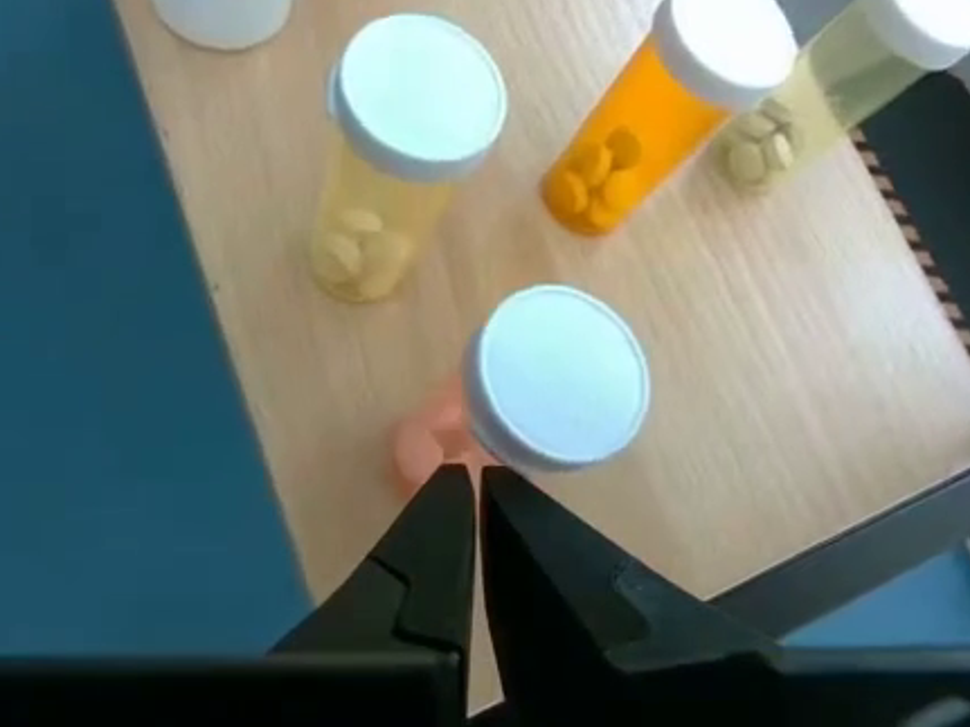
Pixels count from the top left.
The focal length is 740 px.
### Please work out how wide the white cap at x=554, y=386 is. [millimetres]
26 millimetres.

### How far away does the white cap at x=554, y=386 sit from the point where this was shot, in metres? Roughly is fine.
0.10 metres.

